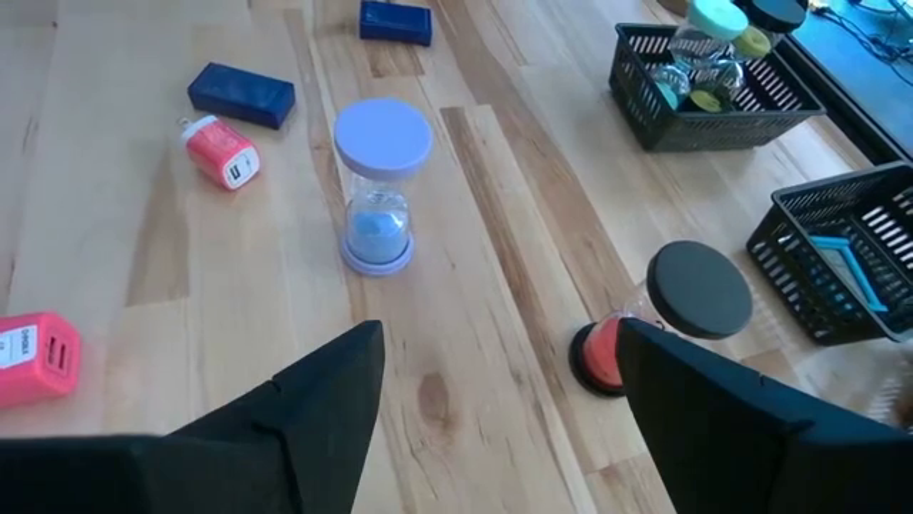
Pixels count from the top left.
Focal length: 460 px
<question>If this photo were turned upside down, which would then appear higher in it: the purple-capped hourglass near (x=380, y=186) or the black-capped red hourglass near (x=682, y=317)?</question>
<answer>The black-capped red hourglass.</answer>
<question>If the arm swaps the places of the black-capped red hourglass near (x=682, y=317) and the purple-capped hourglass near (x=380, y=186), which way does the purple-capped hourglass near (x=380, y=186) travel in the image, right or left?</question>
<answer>Right.</answer>
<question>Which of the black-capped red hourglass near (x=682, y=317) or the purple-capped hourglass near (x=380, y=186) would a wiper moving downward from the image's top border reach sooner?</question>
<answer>The purple-capped hourglass.</answer>
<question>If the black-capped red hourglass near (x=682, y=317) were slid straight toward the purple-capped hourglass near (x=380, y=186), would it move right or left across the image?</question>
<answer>Left.</answer>
